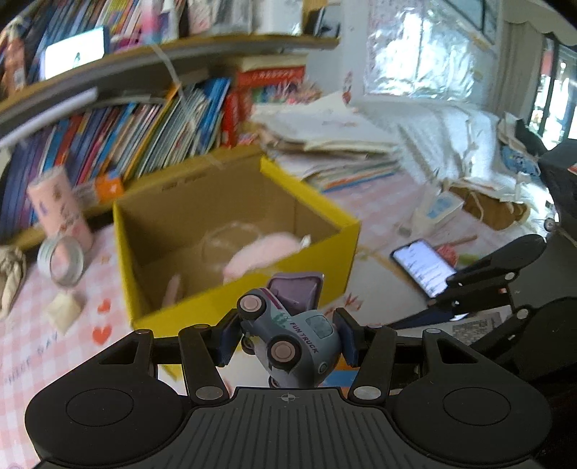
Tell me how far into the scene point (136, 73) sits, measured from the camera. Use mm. 448 mm
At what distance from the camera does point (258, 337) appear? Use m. 0.120 m
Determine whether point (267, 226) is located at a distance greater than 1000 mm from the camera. no
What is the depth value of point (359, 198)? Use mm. 543 mm
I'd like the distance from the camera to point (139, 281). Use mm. 285 mm
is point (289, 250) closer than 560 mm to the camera yes
